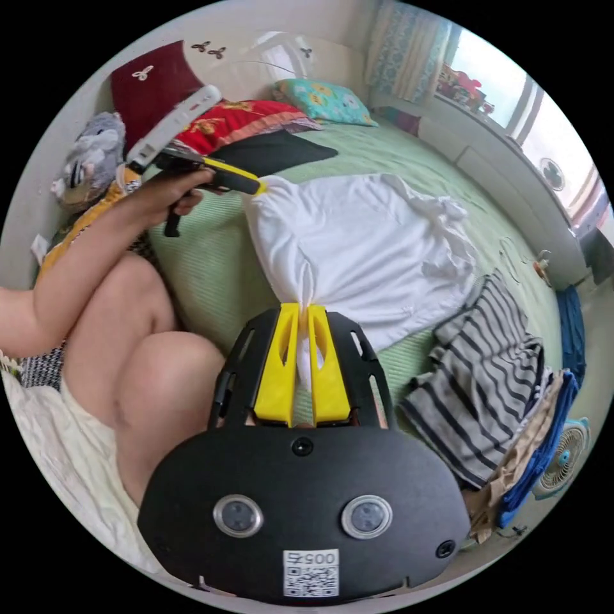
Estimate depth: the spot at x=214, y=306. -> ~24.5 centimetres
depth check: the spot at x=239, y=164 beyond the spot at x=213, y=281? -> Yes
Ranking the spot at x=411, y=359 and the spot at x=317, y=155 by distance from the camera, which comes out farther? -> The spot at x=317, y=155
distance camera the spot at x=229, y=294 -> ~24.9 centimetres
